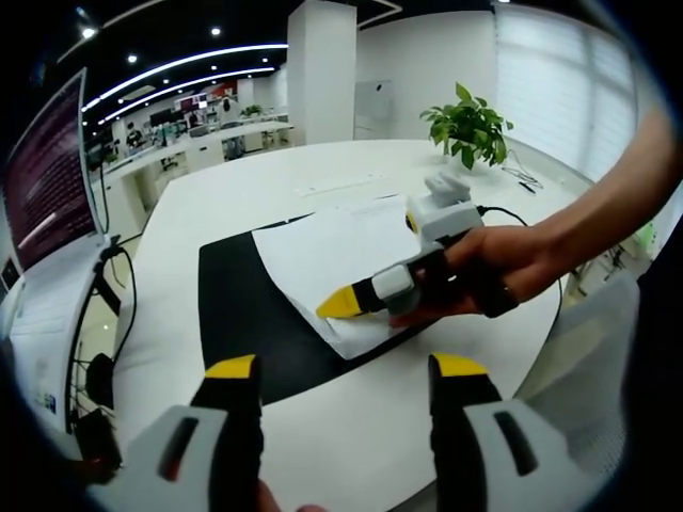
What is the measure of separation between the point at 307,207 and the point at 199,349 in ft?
1.203

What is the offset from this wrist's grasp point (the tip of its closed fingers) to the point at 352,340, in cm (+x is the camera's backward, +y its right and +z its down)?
(-12.3, 0.6, 3.6)

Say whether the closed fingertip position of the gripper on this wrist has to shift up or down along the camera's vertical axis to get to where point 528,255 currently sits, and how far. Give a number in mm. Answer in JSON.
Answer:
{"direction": "up", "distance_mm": 59}

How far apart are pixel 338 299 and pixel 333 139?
122.31 inches

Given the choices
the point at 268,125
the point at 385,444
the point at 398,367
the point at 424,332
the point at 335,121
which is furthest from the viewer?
the point at 335,121

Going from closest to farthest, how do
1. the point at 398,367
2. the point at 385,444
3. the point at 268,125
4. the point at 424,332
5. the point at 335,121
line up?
1. the point at 385,444
2. the point at 398,367
3. the point at 424,332
4. the point at 268,125
5. the point at 335,121

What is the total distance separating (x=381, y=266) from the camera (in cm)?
33.2

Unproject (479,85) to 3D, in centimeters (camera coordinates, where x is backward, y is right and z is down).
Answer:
(-161.3, 151.5, -189.6)

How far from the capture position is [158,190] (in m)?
2.821

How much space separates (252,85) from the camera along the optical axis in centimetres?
548.0

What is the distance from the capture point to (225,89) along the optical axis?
5045mm

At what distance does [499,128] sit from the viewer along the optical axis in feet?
2.209

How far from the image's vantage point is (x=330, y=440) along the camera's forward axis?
0.507 ft

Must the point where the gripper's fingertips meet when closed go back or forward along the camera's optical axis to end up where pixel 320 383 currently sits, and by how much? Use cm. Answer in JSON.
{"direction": "forward", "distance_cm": 8.7}

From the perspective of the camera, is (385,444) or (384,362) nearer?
(385,444)

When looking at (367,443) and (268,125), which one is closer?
(367,443)

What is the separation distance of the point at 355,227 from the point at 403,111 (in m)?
3.060

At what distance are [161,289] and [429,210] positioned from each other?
412 millimetres

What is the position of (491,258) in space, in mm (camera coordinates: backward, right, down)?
(-165, 128, 2)

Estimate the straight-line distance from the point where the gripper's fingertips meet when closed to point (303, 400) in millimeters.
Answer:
118

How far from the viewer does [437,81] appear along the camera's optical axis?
6.525 feet

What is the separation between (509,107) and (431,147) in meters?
1.539

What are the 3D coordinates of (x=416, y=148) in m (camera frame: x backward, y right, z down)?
(-1.097, 0.402, -0.590)

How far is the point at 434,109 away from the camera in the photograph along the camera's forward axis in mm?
805

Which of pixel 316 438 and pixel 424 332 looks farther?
pixel 424 332

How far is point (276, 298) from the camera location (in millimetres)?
289

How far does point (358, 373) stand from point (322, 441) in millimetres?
82
